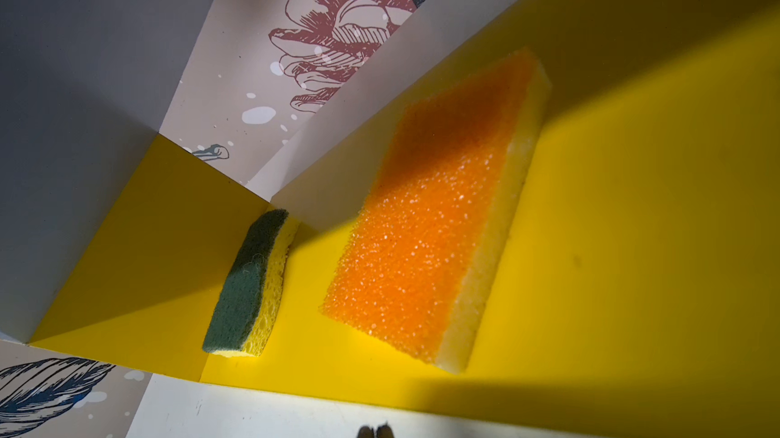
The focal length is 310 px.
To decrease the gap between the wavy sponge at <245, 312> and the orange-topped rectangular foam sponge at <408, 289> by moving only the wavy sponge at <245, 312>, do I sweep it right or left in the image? right
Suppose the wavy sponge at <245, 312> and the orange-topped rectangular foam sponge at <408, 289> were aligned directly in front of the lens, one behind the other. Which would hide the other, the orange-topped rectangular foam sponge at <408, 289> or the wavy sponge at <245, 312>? the orange-topped rectangular foam sponge
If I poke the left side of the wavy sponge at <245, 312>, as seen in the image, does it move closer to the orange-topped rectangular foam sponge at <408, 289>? yes
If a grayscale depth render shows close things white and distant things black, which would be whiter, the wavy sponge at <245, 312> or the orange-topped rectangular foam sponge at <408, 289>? the orange-topped rectangular foam sponge
